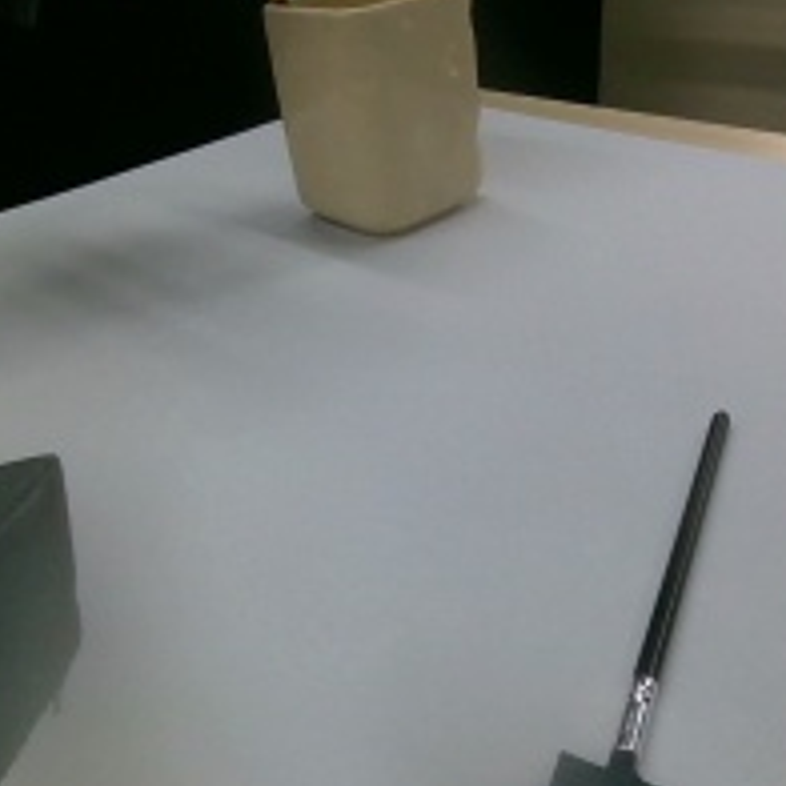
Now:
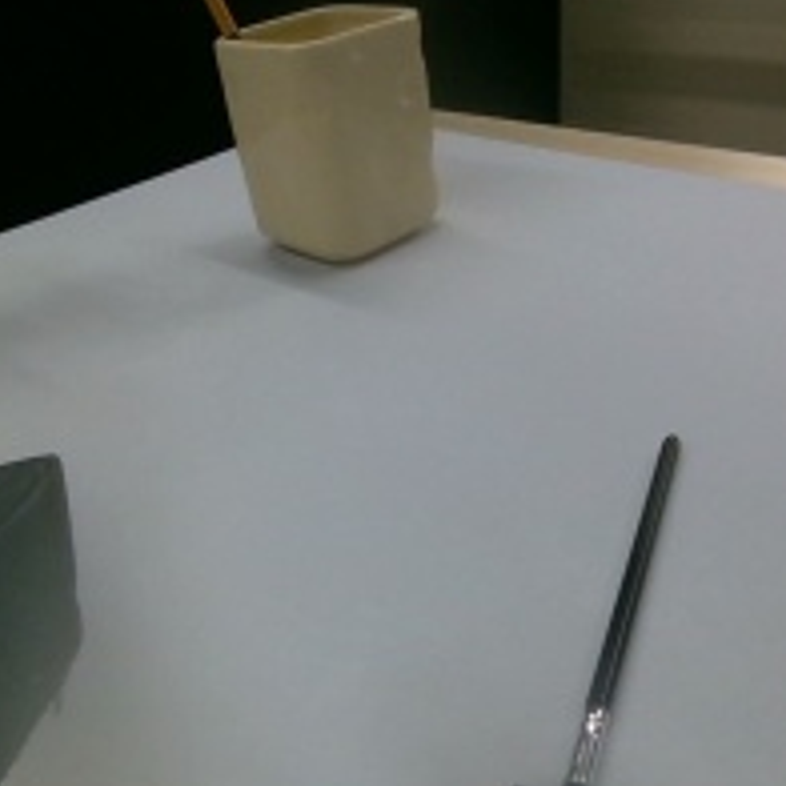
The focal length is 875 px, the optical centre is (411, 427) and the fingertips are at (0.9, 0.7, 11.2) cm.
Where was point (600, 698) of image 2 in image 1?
[648, 669]
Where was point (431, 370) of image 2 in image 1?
[473, 343]
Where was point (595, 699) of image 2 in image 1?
[643, 670]
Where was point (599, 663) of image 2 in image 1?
[646, 637]
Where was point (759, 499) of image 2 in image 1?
out of view
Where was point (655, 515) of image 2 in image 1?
[704, 491]
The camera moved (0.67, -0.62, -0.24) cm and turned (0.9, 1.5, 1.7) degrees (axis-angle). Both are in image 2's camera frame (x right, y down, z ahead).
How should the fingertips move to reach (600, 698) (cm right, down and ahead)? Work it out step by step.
Same point in image 1: (648, 669)
Lens distortion: small
Corrected for the turn = (648, 669) rotated by (-0.9, -1.5, -1.7) degrees = (632, 675)
Shift in x = 632 - 600 = 32 px
Pixels from centre = 632 - 411 = 221 px
Depth = (focal length × move right - pixels from centre × move ahead) / shift = (875 × 0.67 - 221 × (-0.24)) / 32 = (586.25 - (-53.04)) / 32 = 639.29 / 32 = 20.0 cm
Right of the camera = (x - centre x) × depth / focal length = (600 - 411) × 20.0 / 875 = 4.3 cm
Down from the camera = (y - centre y) × depth / focal length = (698 - 427) × 20.0 / 875 = 6.2 cm
From the fingertips = (right, down, depth) - fingertips = (4.3, 6.2, 20.0) - (0.9, 0.7, 11.2) = (3.4, 5.5, 8.8) cm
Between the fingers? no
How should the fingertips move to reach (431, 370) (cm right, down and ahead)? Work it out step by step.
Same point in image 1: (473, 343)
Lens distortion: small
Corrected for the turn = (473, 343) rotated by (-0.9, -1.5, -1.7) degrees = (448, 356)
Shift in x = 448 - 431 = 17 px
Pixels from centre = 448 - 411 = 37 px
Depth = (focal length × move right - pixels from centre × move ahead) / shift = (875 × 0.67 - 37 × (-0.24)) / 17 = (586.25 - (-8.88)) / 17 = 595.13 / 17 = 35.0 cm
Right of the camera = (x - centre x) × depth / focal length = (431 - 411) × 35.0 / 875 = 0.8 cm
Down from the camera = (y - centre y) × depth / focal length = (370 - 427) × 35.0 / 875 = -2.3 cm
From the fingertips = (right, down, depth) - fingertips = (0.8, -2.3, 35.0) - (0.9, 0.7, 11.2) = (-0.1, -3.0, 23.8) cm
Between the fingers? no
